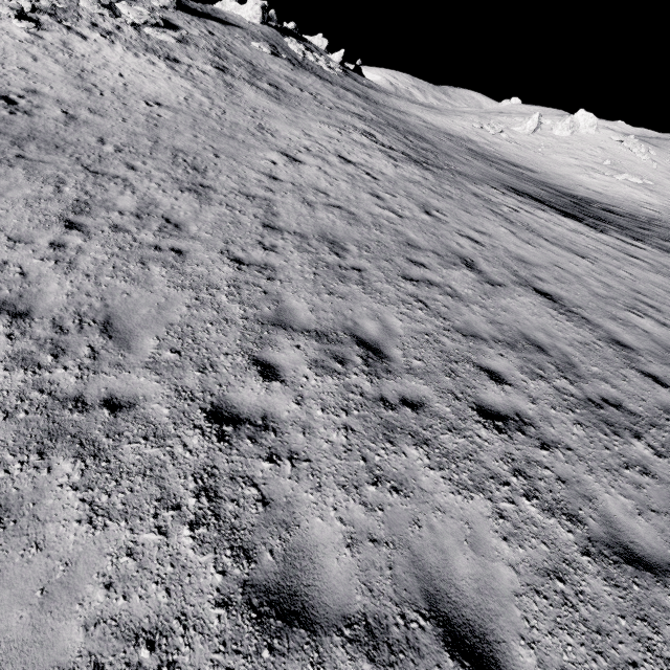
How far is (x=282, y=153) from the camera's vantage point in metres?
14.6

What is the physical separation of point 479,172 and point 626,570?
24.1 m

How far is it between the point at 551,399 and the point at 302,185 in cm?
1033

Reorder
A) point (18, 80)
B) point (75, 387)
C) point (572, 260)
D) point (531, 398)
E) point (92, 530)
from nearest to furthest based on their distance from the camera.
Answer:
1. point (92, 530)
2. point (75, 387)
3. point (531, 398)
4. point (572, 260)
5. point (18, 80)

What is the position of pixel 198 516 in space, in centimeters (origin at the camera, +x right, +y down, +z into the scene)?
(-143, 190, 351)

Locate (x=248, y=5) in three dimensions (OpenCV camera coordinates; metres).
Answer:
(-10.93, -41.68, 42.41)

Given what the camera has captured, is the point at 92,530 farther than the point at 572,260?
No

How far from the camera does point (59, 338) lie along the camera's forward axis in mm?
4891

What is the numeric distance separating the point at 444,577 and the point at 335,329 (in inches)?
159

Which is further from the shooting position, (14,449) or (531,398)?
(531,398)

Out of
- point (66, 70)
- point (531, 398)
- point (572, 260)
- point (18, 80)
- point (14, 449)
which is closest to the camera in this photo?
point (14, 449)

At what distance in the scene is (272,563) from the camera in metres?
3.31

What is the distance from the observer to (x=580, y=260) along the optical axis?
500 inches

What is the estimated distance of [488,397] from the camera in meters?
5.74

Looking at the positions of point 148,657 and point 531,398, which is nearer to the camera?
point 148,657

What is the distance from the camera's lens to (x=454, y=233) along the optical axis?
11766 millimetres

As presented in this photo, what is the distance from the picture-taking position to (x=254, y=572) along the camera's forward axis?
3234 millimetres

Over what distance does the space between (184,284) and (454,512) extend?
231 inches

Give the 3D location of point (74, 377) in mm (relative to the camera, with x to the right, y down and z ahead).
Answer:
(-3464, 565, 4461)

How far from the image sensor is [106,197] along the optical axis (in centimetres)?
850

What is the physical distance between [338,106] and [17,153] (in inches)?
955

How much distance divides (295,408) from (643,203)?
42014 mm

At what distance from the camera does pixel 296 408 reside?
4.78 meters
